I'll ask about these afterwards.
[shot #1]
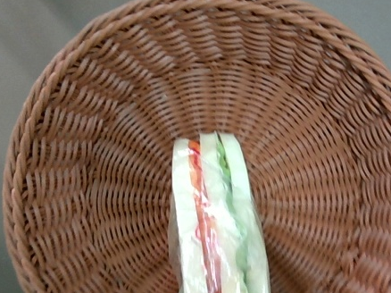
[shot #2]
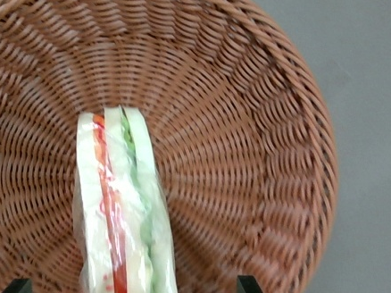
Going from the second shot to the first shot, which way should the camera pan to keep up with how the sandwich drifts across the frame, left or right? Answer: right
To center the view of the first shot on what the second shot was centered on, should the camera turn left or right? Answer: right
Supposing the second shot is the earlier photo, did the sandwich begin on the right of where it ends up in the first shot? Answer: no
